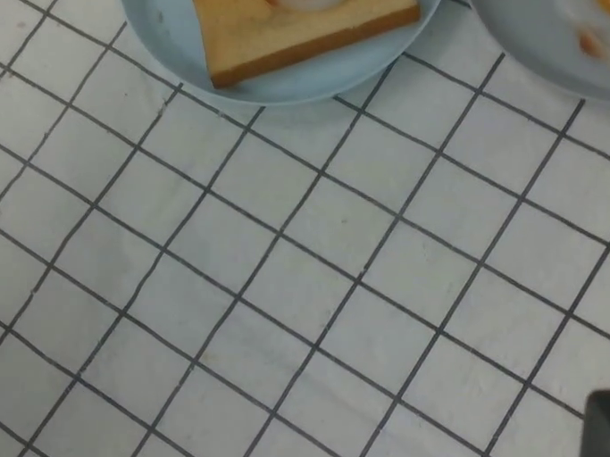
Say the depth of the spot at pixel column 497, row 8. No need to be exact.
Roughly 43 cm from the viewpoint.
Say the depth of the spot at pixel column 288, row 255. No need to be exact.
Roughly 42 cm from the viewpoint.
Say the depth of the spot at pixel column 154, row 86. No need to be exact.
Roughly 46 cm from the viewpoint.
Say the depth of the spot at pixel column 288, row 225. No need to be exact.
Roughly 42 cm from the viewpoint.
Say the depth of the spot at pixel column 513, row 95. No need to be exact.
Roughly 43 cm from the viewpoint.
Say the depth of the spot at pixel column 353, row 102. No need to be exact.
Roughly 44 cm from the viewpoint.
